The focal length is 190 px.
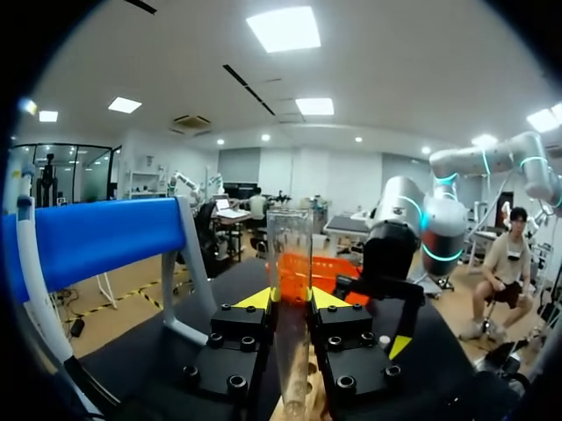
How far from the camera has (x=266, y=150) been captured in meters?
5.465

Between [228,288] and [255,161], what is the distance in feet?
18.259

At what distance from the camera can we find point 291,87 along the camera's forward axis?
2201 millimetres

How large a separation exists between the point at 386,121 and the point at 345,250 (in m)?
2.570

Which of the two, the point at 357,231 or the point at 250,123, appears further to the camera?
the point at 250,123

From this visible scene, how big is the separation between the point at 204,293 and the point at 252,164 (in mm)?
5815

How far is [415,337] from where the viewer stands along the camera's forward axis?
0.942ft

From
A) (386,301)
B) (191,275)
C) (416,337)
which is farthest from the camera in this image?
(386,301)

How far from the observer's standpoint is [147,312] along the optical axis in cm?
112.4

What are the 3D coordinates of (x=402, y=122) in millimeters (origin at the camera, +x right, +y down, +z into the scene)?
(2111, -1840, 2701)

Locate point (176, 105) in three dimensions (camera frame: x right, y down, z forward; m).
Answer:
(-2.016, -2.028, 2.389)

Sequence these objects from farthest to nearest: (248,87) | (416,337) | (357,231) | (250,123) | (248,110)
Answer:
(250,123) → (248,110) → (248,87) → (357,231) → (416,337)

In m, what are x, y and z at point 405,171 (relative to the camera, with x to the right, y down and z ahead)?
(3.352, -1.414, 4.591)

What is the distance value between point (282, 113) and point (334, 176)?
2450 millimetres

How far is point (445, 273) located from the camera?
0.968 ft

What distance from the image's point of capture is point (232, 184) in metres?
5.851

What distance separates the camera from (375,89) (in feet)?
6.344

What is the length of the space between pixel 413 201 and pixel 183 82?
2.955 metres

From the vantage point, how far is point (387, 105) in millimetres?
2287

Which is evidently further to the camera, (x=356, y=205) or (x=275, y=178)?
(x=275, y=178)

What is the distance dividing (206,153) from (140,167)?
8.418 feet

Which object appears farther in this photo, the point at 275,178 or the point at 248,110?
the point at 275,178

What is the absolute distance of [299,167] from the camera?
204.10 inches
